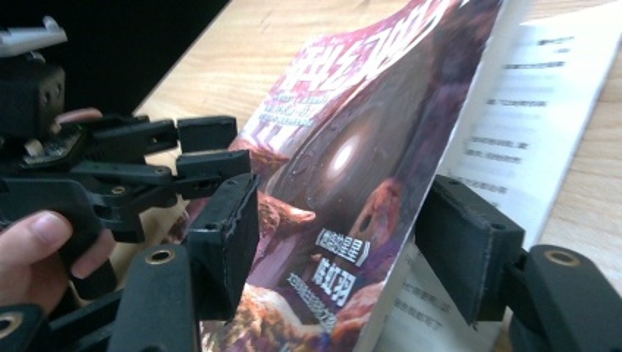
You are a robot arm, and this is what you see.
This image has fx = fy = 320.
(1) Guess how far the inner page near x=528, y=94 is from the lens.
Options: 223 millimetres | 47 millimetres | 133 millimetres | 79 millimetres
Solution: 133 millimetres
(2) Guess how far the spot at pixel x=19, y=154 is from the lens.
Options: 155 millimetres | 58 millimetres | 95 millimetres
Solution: 155 millimetres
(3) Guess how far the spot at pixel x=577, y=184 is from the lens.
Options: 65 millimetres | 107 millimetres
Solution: 107 millimetres
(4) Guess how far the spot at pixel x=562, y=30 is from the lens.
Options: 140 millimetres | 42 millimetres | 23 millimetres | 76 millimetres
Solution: 140 millimetres
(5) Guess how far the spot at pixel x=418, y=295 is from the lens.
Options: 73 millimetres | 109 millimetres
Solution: 109 millimetres
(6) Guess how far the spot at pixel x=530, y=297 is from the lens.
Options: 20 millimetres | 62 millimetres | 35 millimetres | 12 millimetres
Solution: 62 millimetres
